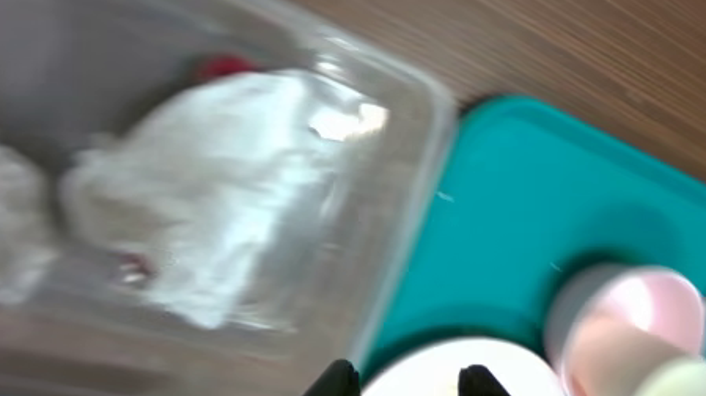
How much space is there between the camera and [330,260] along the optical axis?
331 mm

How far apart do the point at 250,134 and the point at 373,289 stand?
13.9 centimetres

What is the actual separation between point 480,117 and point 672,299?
199mm

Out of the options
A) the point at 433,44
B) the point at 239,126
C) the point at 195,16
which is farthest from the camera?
the point at 433,44

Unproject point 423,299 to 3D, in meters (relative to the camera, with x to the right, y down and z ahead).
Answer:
(0.049, 0.070, 0.348)

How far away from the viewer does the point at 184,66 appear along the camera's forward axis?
28.9cm

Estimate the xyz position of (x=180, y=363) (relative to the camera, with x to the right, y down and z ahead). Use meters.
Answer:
(-0.106, 0.103, 0.329)

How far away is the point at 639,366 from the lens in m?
0.301

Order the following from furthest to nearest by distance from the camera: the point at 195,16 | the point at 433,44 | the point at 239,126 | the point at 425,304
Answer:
the point at 425,304 > the point at 433,44 > the point at 195,16 > the point at 239,126

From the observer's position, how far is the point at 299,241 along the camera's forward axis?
0.324m

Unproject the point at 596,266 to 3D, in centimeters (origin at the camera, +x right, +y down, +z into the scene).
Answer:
(18.3, 5.2, 36.5)

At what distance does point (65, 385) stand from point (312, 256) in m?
0.162

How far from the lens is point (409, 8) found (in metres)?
0.307

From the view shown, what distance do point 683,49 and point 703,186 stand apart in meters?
0.103

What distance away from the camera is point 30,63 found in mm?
277

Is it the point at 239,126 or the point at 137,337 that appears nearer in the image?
the point at 239,126

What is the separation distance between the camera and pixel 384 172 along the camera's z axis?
325 millimetres

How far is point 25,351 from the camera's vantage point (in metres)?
0.310

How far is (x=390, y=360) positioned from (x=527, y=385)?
0.108m

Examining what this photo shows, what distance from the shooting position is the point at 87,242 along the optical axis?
0.989ft

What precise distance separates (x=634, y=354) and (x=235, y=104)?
0.287 meters

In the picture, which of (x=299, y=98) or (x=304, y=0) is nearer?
(x=299, y=98)

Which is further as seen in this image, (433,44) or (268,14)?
(433,44)
